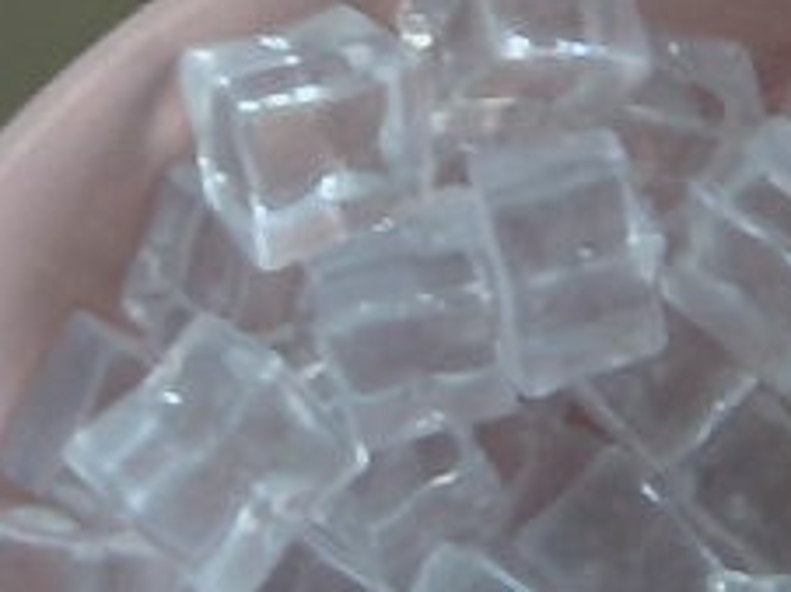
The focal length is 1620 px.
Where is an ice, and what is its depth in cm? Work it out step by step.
Location: (313, 120)
Endpoints: (201, 168), (430, 101)
Size in pixels = sqrt((430 - 201)^2 + (168 - 101)^2) = 239 px
Real size ≈ 2.9 cm
Distance from the camera = focal length * real size / size in pixels = 1620 * 2.9 / 239 = 19.7 cm
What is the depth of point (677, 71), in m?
0.206
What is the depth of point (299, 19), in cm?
19.3
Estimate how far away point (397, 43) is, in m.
0.198
